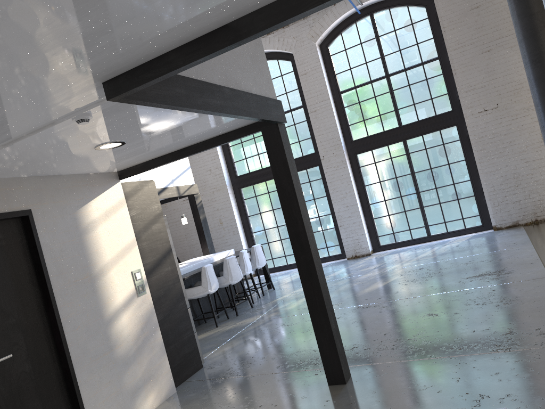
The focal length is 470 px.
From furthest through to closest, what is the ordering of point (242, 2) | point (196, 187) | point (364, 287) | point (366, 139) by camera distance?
point (366, 139)
point (196, 187)
point (364, 287)
point (242, 2)

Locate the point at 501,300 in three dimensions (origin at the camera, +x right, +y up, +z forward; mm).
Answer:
(2386, -921, 4927)

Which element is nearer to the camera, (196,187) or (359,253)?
(196,187)

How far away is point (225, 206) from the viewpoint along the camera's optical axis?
11567 millimetres

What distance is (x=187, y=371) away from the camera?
5070mm

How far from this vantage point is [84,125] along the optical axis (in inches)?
109

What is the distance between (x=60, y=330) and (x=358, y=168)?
25.6ft

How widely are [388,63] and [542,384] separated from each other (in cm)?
812

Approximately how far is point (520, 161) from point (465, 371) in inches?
260

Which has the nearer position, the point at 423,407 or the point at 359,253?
the point at 423,407

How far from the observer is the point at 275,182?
3.89m

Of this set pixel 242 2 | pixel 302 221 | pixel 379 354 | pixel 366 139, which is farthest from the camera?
pixel 366 139

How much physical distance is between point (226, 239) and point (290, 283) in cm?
279

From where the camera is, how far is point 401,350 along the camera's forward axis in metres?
4.25

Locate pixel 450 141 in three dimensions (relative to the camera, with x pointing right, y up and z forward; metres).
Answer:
(3.63, 1.43, 9.61)

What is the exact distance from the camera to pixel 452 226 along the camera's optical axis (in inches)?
385

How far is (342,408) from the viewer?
3429 mm

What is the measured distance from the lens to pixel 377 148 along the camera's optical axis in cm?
1019

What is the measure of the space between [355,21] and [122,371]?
8597 mm

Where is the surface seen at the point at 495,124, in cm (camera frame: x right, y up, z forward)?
(423, 165, 896)

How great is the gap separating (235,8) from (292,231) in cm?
234

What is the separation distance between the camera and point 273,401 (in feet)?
12.7

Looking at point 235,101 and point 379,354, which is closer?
point 235,101
